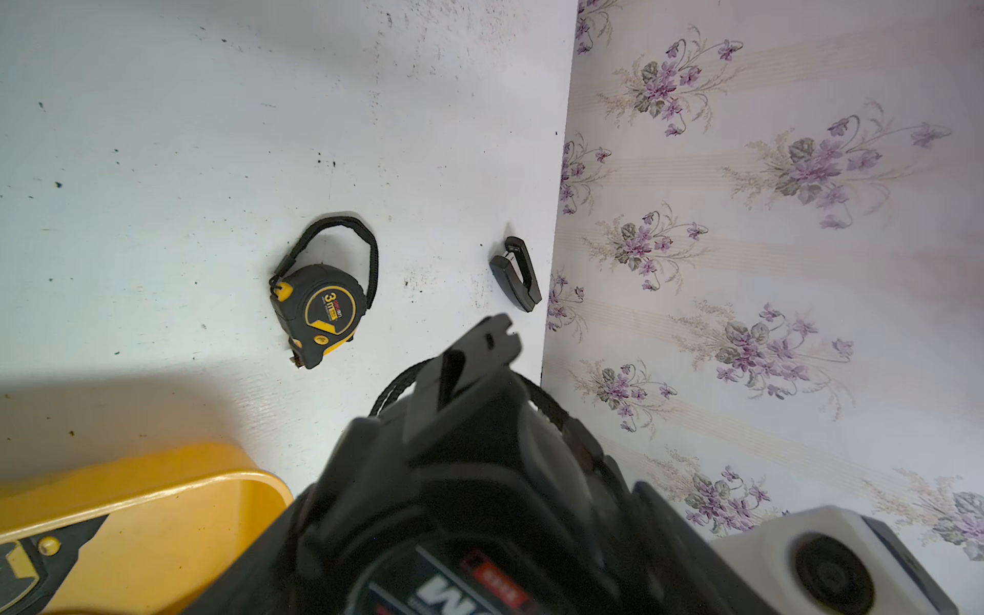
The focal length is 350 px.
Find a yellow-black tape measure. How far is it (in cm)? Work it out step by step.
Position in the image: (319, 300)
Opposite edges: (290, 343), (363, 223)
Size in pixels = sqrt((363 - 290)**2 + (343 - 223)**2) = 140 px
Actual size ~ 11.2 cm
Distance from the camera = focal length * actual size / size in pixels = 350 * 11.2 / 140 = 28.0 cm
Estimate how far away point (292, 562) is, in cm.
6.6
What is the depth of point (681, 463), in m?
0.552
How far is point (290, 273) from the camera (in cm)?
27.1
